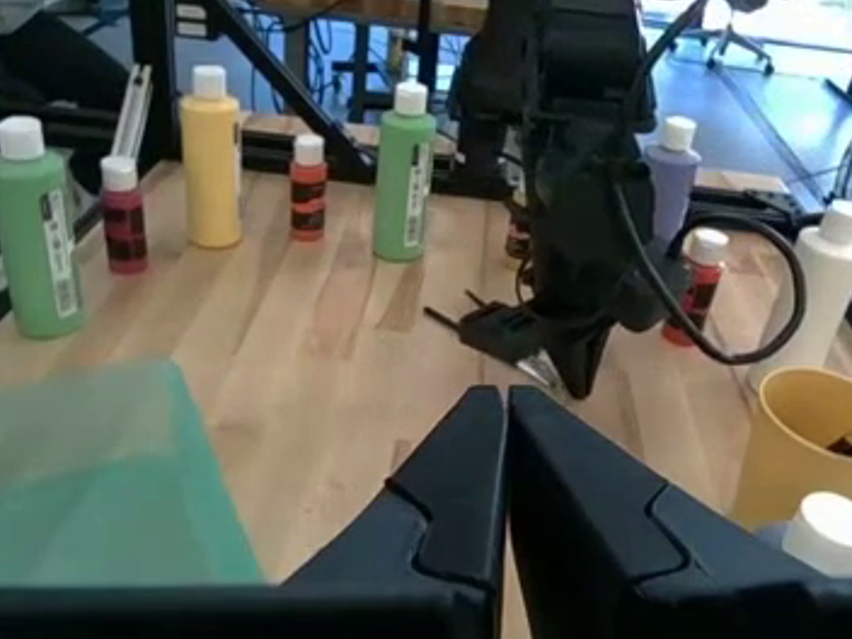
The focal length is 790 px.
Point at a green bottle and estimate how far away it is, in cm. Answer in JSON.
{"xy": [27, 173], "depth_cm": 53.3}
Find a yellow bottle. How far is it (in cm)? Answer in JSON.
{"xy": [211, 112], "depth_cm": 66.4}
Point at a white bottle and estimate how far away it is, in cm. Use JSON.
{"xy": [829, 248], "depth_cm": 55.7}
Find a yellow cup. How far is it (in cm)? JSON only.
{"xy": [819, 405], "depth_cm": 47.7}
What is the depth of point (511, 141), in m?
0.87
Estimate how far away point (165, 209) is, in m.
0.79
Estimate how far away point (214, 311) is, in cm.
64.9
